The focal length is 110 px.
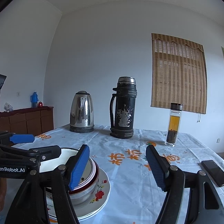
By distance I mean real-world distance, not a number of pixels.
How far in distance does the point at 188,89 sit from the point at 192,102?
245 millimetres

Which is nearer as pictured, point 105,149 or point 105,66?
point 105,149

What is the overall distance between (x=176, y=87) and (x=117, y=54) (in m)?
1.27

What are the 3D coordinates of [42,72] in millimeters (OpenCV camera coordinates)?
(-1838, -1068, 2199)

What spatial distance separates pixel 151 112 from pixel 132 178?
1.65m

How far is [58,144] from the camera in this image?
41.7 centimetres

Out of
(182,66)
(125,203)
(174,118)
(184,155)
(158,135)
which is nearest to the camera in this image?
(125,203)

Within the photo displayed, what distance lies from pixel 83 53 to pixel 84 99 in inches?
73.02

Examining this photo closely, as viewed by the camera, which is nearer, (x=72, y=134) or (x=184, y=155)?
(x=184, y=155)

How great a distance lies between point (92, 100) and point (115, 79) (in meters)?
0.58

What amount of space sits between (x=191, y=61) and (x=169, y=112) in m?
1.18

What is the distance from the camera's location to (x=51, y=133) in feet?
1.78

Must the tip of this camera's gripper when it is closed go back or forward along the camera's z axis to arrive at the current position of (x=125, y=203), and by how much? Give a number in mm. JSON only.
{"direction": "forward", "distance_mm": 32}

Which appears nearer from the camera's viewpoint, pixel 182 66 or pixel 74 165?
pixel 74 165

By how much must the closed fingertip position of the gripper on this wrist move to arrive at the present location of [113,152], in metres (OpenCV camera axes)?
(-0.004, 0.114, 0.266)

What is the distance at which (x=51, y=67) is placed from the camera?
2227 mm

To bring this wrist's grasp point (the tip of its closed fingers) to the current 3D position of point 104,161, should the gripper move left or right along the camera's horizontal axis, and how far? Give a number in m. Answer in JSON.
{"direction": "left", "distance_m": 0.034}

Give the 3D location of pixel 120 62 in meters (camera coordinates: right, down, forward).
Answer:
(0.141, -0.911, 1.792)

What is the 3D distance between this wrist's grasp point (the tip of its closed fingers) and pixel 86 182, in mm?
75

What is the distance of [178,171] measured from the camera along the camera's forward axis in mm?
63

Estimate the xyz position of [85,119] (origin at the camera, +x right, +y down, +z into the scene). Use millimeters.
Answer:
(-159, 44, 626)

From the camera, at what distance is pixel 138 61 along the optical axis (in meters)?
1.71

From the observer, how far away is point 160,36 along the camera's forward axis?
1551 mm

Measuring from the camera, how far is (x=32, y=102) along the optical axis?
2.02m

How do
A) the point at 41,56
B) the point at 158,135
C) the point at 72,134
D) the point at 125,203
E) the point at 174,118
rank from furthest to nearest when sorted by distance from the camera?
the point at 41,56 > the point at 158,135 > the point at 72,134 > the point at 174,118 > the point at 125,203

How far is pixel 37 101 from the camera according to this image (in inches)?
81.94

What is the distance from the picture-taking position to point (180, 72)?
1.57 metres
